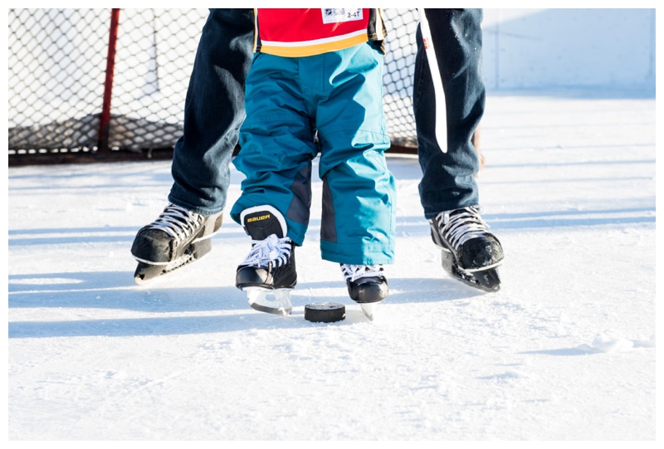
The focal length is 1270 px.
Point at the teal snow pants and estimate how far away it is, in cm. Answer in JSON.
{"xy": [339, 146], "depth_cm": 238.3}
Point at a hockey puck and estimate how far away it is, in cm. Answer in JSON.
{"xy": [324, 312], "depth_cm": 234.6}
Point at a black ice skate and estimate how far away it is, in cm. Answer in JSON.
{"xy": [267, 261], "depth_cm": 238.1}
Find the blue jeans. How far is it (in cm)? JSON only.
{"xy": [228, 111], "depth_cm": 272.2}
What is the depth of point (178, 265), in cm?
269.1
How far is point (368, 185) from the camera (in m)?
2.392
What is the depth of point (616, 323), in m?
2.297
